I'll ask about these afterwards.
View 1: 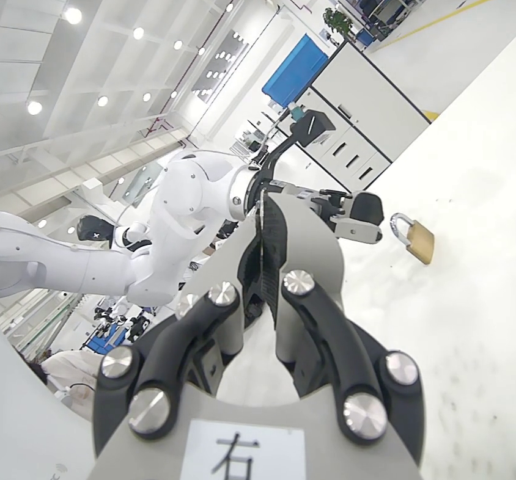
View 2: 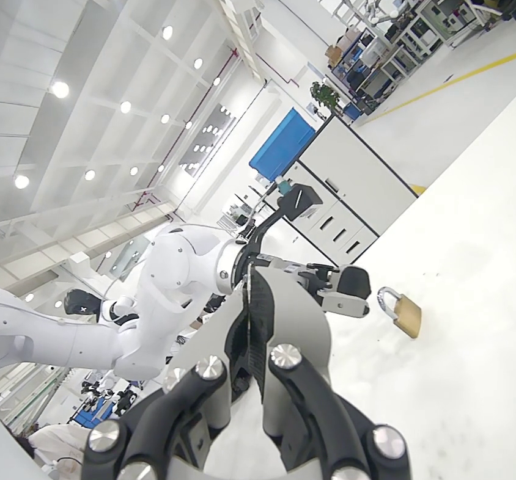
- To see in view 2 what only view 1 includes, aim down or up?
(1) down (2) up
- 1
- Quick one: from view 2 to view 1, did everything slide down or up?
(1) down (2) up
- 2
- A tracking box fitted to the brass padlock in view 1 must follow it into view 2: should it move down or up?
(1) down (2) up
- 1
